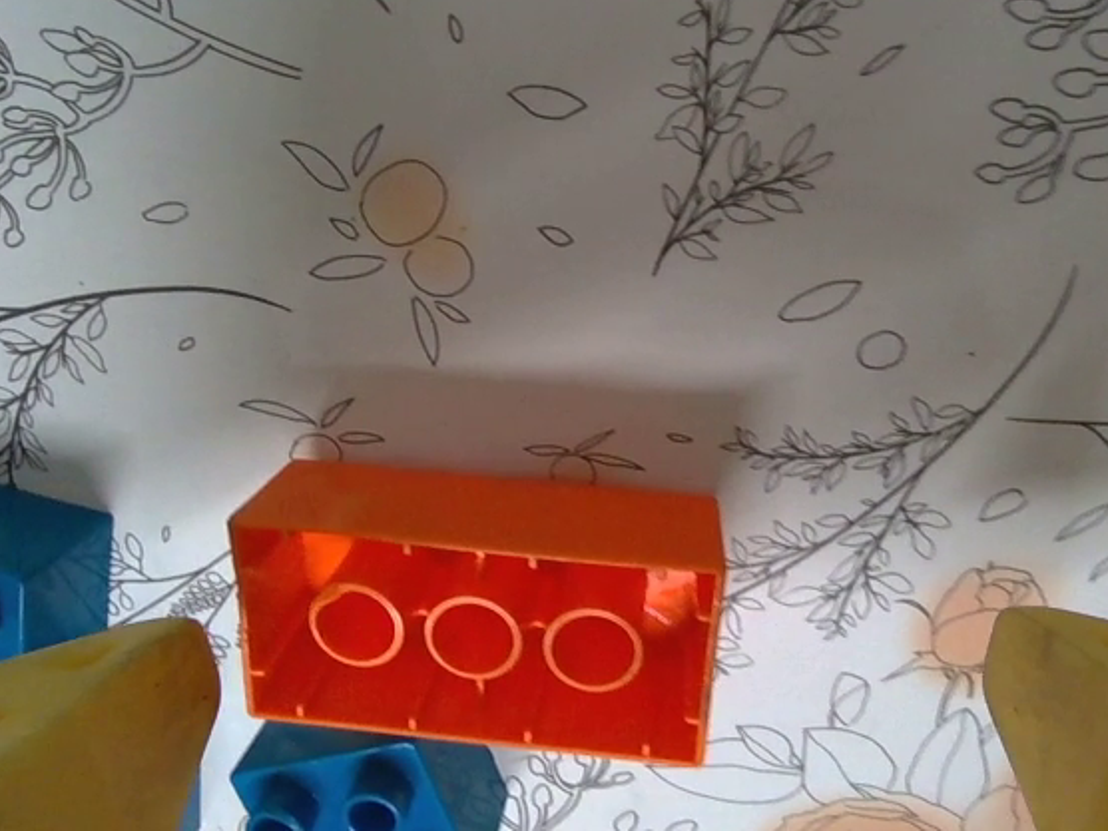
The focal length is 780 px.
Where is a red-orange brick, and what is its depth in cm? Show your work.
Position in the image: (477, 622)
Opposite edges: (456, 741), (485, 475)
Size in the image = √((485 − 456)² + (741 − 475)²) = 268 px
Physical size ≈ 3.7 cm
Distance = focal length × physical size ÷ size in the image = 780 × 3.7 ÷ 268 = 10.8 cm
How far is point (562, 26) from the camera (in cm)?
9.9
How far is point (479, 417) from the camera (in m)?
0.116
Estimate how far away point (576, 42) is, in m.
0.100
